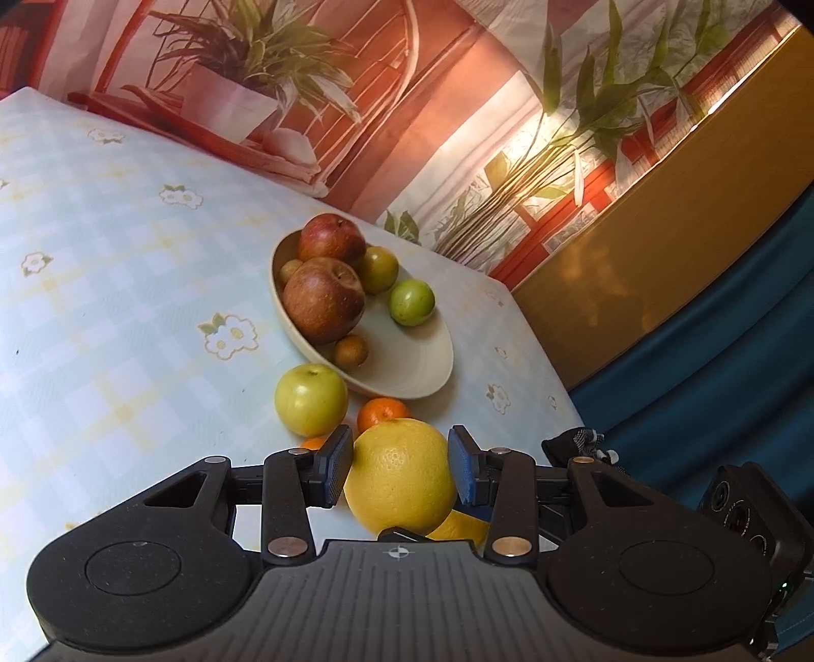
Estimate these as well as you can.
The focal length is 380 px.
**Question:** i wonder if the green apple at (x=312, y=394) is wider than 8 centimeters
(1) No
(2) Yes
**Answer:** 1

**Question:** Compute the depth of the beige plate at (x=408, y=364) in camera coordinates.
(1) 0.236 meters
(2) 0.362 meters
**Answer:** 2

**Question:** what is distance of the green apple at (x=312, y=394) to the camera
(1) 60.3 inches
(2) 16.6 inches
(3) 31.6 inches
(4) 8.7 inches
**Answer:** 4

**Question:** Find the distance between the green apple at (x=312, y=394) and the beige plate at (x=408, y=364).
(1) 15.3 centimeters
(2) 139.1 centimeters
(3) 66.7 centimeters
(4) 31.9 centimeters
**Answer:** 1

